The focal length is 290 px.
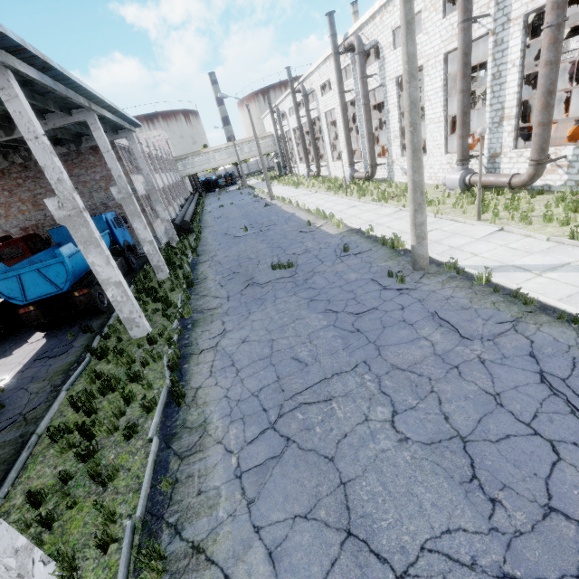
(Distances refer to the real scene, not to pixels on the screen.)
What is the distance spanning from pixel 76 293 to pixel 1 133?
7.06 meters

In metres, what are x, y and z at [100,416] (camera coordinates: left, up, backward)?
(4.49, -3.03, -6.89)

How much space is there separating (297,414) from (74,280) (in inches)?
472

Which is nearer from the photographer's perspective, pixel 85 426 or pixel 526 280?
pixel 85 426

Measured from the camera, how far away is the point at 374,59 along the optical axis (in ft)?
104

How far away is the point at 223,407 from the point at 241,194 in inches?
1633

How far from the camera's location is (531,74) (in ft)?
90.1

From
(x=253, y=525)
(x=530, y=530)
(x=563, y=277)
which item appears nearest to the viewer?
(x=530, y=530)

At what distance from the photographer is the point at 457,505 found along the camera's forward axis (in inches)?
146

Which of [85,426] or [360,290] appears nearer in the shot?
[85,426]

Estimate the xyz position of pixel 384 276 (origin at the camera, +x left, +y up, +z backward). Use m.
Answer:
(-3.18, 0.44, -9.63)

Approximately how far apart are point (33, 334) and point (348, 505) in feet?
49.7

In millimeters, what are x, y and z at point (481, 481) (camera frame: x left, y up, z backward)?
(-2565, -2565, -3863)

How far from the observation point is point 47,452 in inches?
247

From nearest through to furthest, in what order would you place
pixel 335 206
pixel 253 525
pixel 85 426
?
pixel 253 525, pixel 85 426, pixel 335 206

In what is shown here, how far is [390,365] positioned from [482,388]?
5.32 ft

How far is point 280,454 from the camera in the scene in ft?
16.0

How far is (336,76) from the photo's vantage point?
80.6ft

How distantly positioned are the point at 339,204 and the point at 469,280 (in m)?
14.4

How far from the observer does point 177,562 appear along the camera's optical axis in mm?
3898

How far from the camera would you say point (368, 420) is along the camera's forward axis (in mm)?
5078

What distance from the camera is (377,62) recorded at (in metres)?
21.0

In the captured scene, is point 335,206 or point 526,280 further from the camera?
point 335,206
